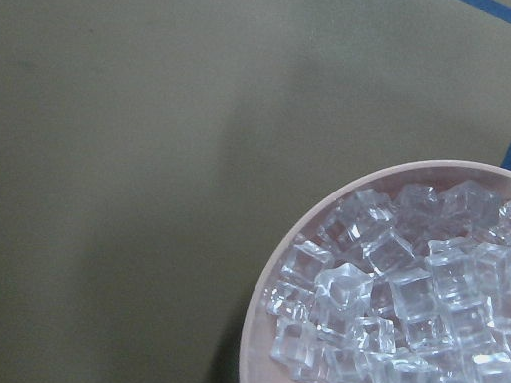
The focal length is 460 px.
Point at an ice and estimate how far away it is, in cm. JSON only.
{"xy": [307, 259], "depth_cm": 26.6}
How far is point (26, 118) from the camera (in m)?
0.314
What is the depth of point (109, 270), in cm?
31.5
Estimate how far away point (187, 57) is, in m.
0.321
